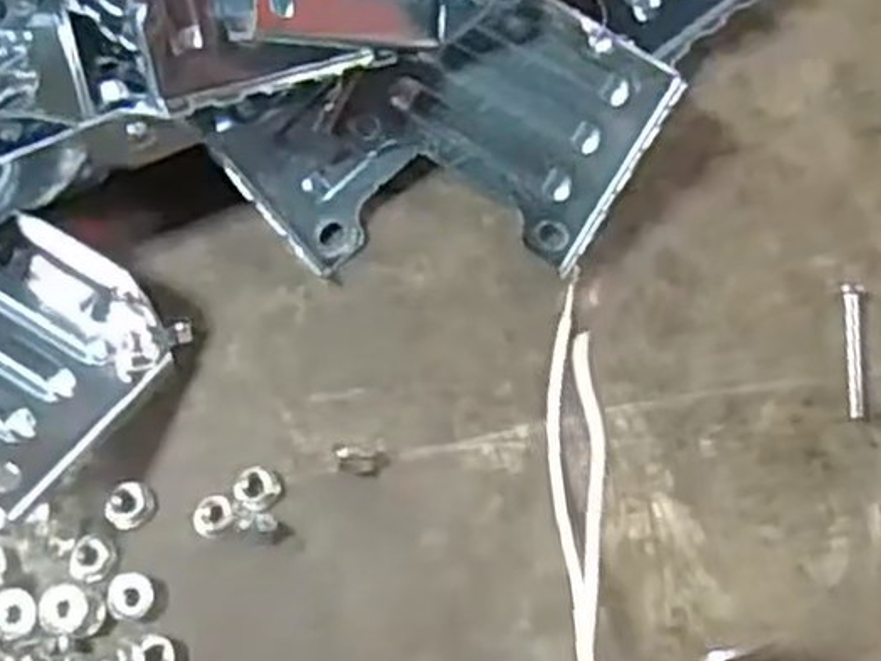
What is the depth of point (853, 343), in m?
0.23
